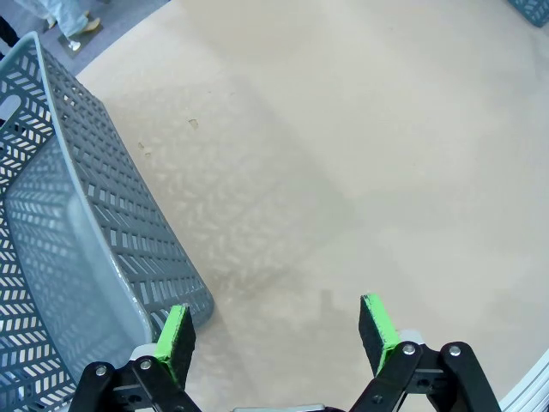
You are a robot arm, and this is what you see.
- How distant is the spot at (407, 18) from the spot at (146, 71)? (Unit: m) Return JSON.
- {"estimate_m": 0.301}
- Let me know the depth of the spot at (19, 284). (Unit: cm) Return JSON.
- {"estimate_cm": 27.6}
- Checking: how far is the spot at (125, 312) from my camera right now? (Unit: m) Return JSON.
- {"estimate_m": 0.264}
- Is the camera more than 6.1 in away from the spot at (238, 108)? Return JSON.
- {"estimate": true}
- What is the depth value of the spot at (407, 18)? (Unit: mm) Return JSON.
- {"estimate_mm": 279}
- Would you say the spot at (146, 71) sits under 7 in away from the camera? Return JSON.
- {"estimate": false}
